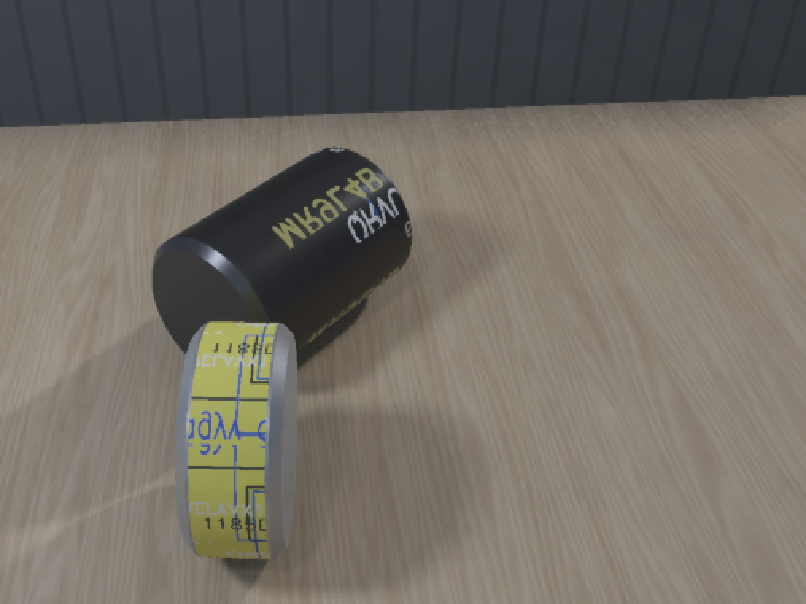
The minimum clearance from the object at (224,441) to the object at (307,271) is 1.6 cm.
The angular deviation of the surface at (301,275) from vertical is 32 degrees.
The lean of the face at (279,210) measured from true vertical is 79 degrees.
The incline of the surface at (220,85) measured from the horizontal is 90 degrees.
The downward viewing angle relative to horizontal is 37 degrees.
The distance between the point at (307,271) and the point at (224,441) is 12.0 cm.
